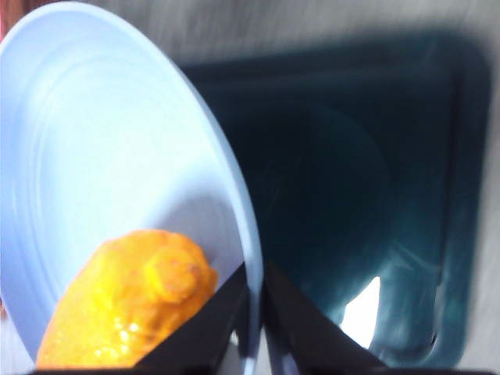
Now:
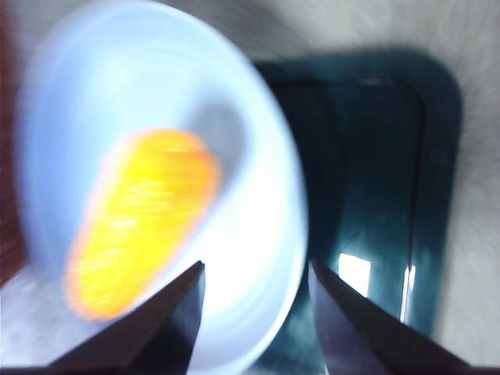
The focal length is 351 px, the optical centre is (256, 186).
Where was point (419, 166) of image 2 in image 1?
[457, 135]
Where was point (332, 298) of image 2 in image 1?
on the gripper
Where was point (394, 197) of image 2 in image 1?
[434, 165]
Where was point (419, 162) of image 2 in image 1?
[457, 132]
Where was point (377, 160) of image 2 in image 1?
[418, 133]
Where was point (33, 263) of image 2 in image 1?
hidden
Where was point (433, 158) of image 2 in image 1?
[469, 128]
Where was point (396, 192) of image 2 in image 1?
[436, 160]
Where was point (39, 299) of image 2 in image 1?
hidden
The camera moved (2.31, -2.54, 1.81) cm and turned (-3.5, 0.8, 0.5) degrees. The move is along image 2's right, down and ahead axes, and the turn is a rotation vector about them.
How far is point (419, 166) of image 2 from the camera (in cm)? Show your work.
Match in image 1: (457, 135)
Lens distortion: small
With the camera's turn undone = (457, 135) rotated by (3.5, -0.8, -0.5) degrees = (452, 112)
Shift in y = 112 − 166 = -54 px
Pixels from centre = 112 − 186 = -74 px
Depth = (focal length × move down − pixels from centre × move ahead) ÷ shift = (351 × (-2.54) − (-74) × 1.81) ÷ (-54) = (-891.54 − (-133.94)) ÷ (-54) = -757.6 ÷ (-54) = 14.0 cm
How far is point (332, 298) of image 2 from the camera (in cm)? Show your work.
Match in image 1: it moves with the camera, so can't triangulate
Depth by eye ≈ 9.2 cm
